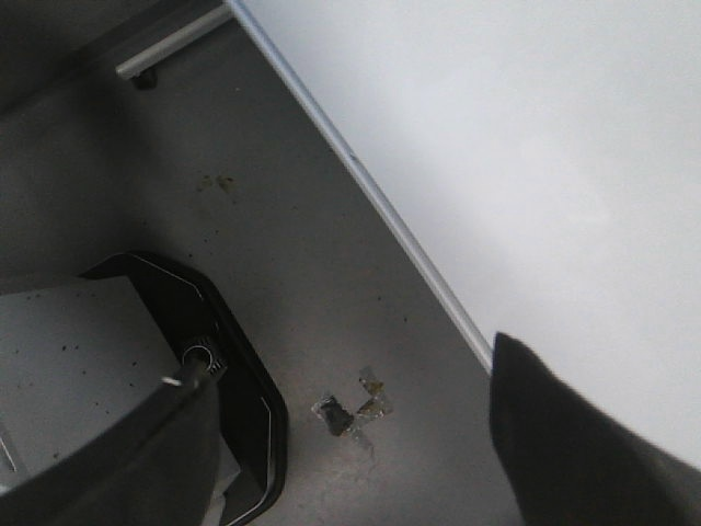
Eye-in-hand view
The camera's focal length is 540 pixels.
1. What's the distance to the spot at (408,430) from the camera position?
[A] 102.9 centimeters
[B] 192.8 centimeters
A
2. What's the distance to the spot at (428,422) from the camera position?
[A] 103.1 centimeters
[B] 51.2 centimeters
A
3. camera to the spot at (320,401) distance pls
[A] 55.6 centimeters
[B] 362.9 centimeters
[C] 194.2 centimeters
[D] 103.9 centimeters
D
